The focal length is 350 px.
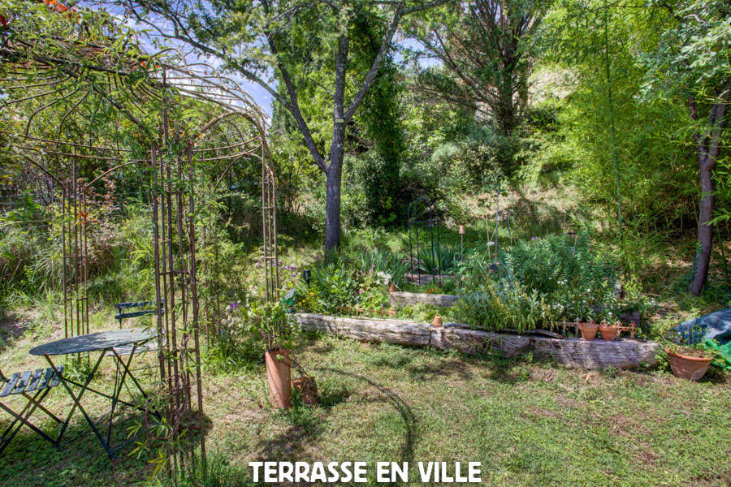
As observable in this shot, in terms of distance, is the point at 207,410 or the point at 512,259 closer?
the point at 207,410

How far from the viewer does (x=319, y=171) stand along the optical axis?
32.5 feet

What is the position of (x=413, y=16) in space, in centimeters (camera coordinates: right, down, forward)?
(91, -435, 677)

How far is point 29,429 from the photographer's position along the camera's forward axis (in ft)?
8.70

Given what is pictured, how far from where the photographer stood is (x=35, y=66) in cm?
169

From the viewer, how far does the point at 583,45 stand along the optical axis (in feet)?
15.5

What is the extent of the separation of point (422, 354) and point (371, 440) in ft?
4.59

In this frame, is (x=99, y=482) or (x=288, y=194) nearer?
(x=99, y=482)

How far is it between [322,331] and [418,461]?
2265 millimetres

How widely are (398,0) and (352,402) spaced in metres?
5.77

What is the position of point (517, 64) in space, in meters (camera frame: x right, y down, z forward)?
(3.98, -4.68, 9.23)

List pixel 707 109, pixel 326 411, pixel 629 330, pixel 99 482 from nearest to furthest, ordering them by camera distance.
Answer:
pixel 99 482 < pixel 326 411 < pixel 629 330 < pixel 707 109

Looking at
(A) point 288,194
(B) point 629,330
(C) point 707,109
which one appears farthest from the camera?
(A) point 288,194

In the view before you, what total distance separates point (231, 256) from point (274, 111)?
11.4 m

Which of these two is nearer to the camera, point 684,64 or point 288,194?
point 684,64

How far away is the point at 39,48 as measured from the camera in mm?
1585

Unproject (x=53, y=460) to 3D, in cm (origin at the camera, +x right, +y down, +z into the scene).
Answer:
(-200, 139, 226)

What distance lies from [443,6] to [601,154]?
12.9 feet

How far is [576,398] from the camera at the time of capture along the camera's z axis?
108 inches

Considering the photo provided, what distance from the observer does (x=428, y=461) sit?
6.95 ft

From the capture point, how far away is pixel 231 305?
348cm

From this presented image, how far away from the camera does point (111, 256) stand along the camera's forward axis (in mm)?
5699

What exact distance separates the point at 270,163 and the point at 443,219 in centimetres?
587
